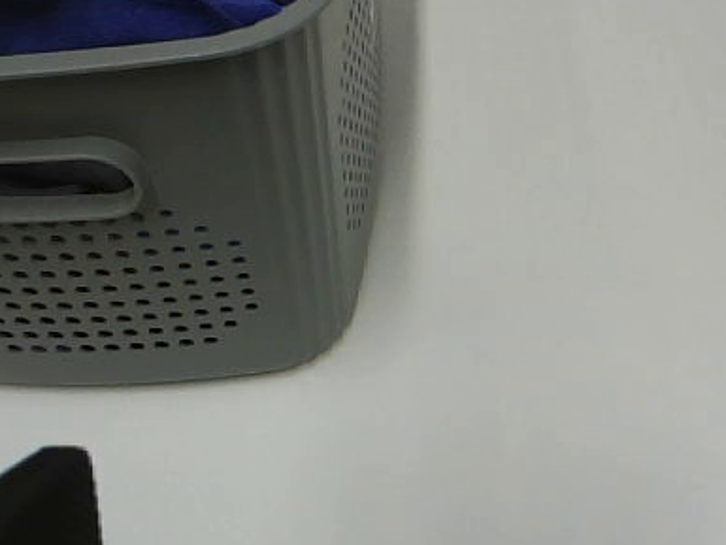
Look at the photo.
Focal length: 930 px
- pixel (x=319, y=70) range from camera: 31.8cm
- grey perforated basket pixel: (x=193, y=249)
